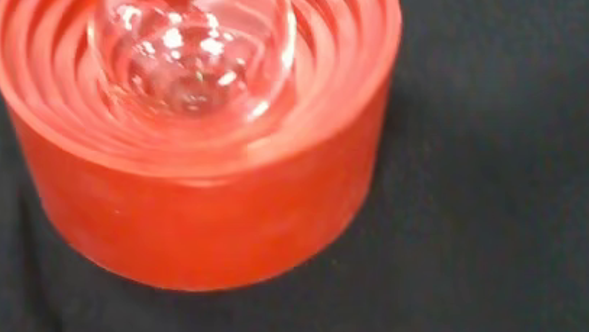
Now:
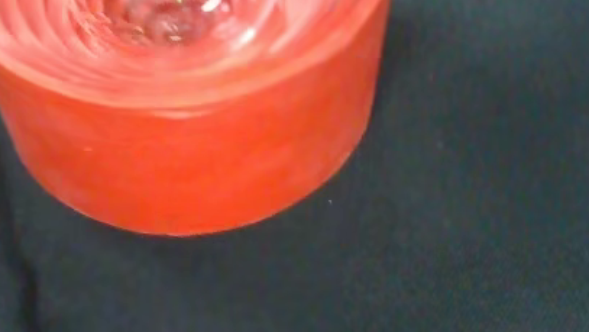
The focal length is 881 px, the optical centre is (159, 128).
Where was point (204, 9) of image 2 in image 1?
[220, 83]
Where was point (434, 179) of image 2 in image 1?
[430, 242]
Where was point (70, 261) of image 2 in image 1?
[93, 313]
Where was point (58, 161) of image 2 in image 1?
[86, 221]
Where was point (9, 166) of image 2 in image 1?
[36, 222]
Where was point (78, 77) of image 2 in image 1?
[109, 147]
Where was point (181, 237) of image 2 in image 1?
[196, 292]
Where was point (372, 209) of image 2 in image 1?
[373, 270]
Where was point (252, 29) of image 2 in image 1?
[265, 103]
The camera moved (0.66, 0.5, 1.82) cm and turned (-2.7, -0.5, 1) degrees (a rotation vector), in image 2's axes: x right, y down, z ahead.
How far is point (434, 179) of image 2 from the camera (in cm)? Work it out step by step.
In image 1: (430, 242)
Lens distortion: small
Without the rotation = (430, 242) rotated by (2.7, 0.5, -1) degrees = (439, 195)
Disparity in y = 195 − 179 = 16 px
Pixels from centre = 195 − 128 = 67 px
Depth = (focal length × move down − pixels from centre × move ahead) / disparity = (881 × 0.5 − 67 × 1.82) / 16 = (440.5 − 121.94) / 16 = 318.56 / 16 = 19.9 cm
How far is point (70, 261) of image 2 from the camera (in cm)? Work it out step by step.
In image 1: (93, 313)
Lens distortion: small
Without the rotation = (93, 313) rotated by (2.7, 0.5, -1) degrees = (104, 271)
Disparity in x = 104 − 70 = 34 px
Pixels from centre = 104 − 159 = -55 px
Depth = (focal length × move right − pixels from centre × move ahead) / disparity = (881 × 0.66 − (-55) × 1.82) / 34 = (581.46 − (-100.1)) / 34 = 681.56 / 34 = 20.0 cm
